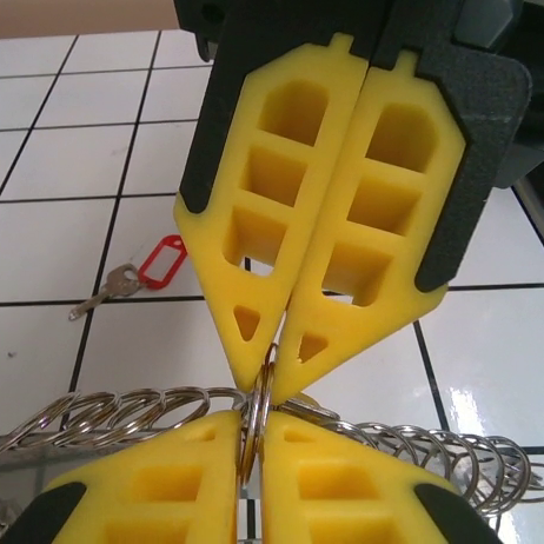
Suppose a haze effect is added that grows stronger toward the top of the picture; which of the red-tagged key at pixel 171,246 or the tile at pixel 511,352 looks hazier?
The red-tagged key.
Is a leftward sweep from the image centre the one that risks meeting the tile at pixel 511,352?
No.
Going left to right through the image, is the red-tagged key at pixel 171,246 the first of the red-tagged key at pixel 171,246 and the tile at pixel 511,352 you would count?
Yes.
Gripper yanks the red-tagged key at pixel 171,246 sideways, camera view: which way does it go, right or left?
Right.
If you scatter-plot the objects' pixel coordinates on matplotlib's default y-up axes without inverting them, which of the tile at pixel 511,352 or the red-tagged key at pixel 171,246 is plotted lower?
The red-tagged key.
